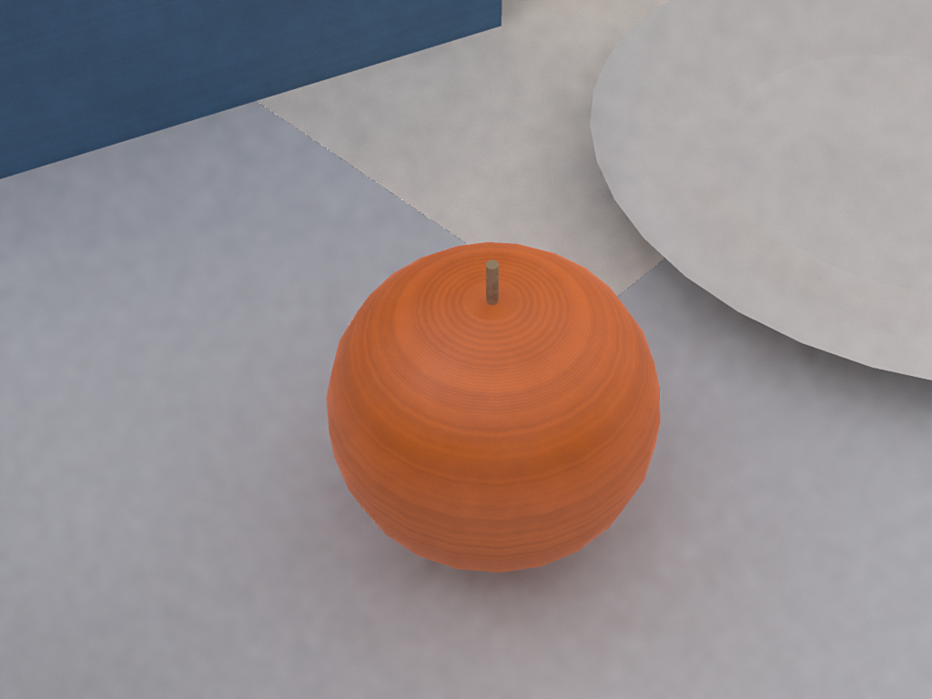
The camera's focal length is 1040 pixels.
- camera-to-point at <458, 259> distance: 220mm.
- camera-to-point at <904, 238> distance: 309mm.
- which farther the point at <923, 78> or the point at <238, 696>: The point at <923, 78>.
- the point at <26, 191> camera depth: 339mm.
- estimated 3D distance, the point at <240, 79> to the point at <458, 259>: 176mm.
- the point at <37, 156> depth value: 344mm.
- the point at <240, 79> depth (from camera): 359mm.
